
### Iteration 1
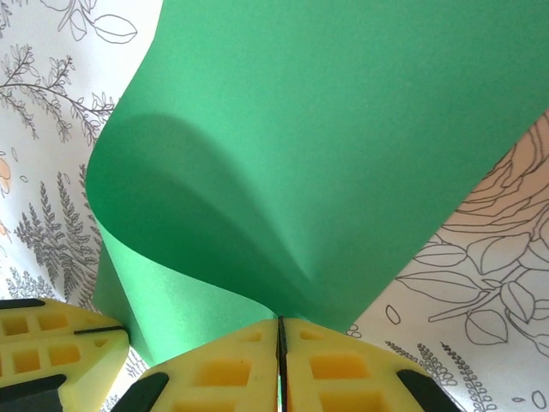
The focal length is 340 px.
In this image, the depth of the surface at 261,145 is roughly 9 centimetres.
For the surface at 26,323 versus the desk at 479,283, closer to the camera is the desk at 479,283.
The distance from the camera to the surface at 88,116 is 13 centimetres.
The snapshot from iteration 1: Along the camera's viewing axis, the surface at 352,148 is 8 centimetres out.
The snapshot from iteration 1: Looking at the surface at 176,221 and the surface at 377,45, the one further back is the surface at 176,221.

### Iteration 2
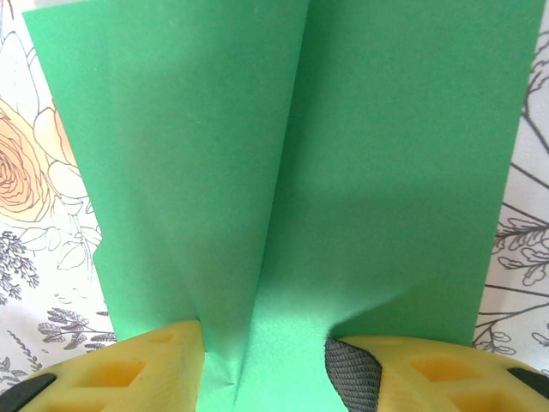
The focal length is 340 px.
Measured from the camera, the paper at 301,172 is 7 centimetres away.
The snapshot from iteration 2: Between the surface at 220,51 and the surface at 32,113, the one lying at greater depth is the surface at 32,113.
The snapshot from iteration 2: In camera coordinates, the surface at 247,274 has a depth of 9 centimetres.
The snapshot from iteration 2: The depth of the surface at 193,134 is 7 centimetres.
